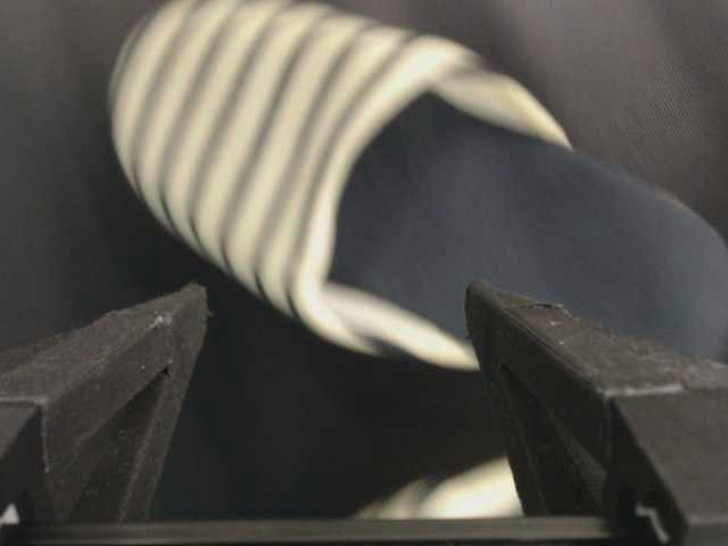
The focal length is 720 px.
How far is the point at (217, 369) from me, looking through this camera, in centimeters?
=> 31.9 cm
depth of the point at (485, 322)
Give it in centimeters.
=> 14.3 cm
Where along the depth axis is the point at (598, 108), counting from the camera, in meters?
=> 0.263 m
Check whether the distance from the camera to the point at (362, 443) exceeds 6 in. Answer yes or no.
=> yes
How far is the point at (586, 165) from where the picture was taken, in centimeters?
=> 25.4 cm
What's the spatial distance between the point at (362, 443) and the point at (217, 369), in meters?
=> 0.073 m
